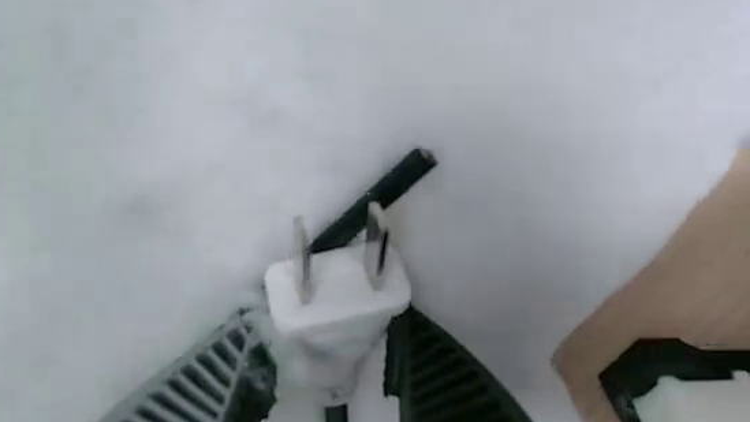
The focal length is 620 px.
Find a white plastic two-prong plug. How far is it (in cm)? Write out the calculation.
Position in the image: (335, 299)
Edges: (283, 261), (386, 326)
Span in pixels = sqrt((386 - 283)^2 + (326 - 261)^2) = 122 px
Real span ≈ 2.2 cm
Distance = focal length * real span / span in pixels = 620 * 2.2 / 122 = 11.2 cm
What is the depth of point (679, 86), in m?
0.097
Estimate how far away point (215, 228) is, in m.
0.115
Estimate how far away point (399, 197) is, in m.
0.110
